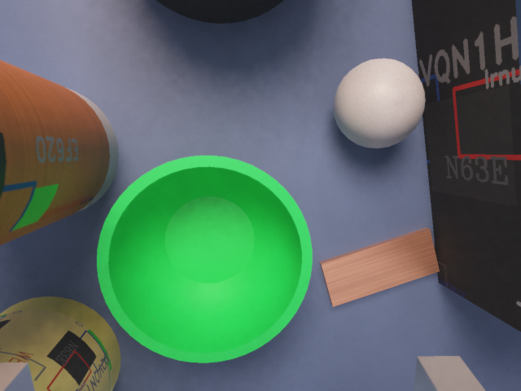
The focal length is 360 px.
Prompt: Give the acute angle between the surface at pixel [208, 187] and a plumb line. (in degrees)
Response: 44

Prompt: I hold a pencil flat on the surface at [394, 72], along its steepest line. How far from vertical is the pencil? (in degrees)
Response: 56

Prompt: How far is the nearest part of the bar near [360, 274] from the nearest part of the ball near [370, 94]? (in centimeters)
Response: 5.3

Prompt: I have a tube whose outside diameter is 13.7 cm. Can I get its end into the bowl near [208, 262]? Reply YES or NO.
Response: NO

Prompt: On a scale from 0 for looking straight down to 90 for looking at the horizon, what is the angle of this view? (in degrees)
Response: 9

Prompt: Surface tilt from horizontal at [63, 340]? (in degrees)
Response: 90

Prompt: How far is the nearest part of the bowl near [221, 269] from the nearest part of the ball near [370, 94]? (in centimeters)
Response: 4.0

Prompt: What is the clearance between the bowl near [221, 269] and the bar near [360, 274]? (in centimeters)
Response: 2.4

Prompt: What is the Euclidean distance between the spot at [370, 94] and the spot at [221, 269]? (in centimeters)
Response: 10.9

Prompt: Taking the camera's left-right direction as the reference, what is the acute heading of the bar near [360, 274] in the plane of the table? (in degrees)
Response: 16

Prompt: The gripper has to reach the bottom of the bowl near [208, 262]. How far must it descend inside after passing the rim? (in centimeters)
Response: 3.7

